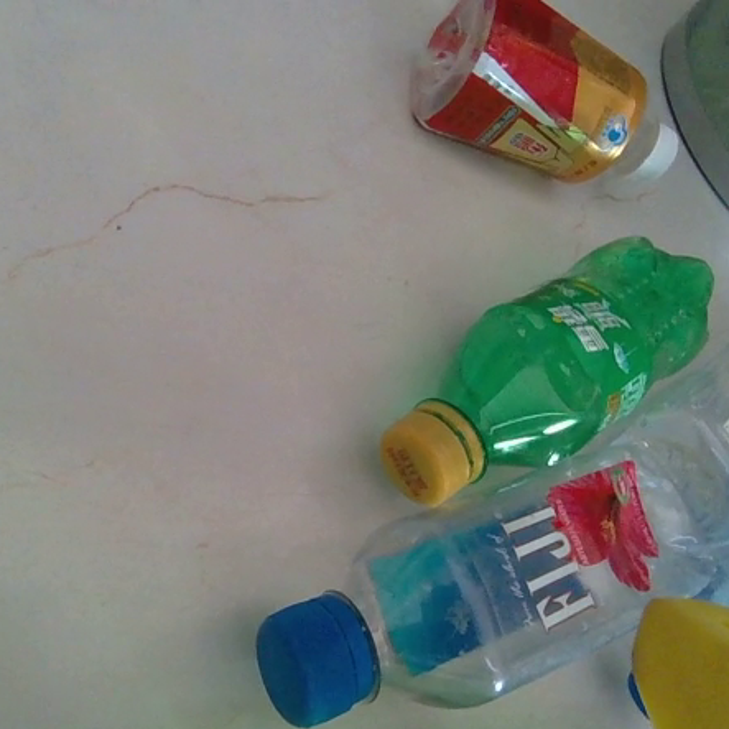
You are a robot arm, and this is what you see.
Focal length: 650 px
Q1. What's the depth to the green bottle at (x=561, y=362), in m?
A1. It's about 0.215 m away.

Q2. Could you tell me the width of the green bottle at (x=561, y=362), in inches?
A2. Approximately 2.2 in.

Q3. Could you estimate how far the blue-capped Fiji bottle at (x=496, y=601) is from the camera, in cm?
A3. Estimated at 17.6 cm.

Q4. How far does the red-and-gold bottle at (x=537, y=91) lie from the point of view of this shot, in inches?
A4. It's 10.8 in away.

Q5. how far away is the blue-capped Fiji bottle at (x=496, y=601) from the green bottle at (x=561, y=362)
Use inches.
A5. I'd say 3.3 in.

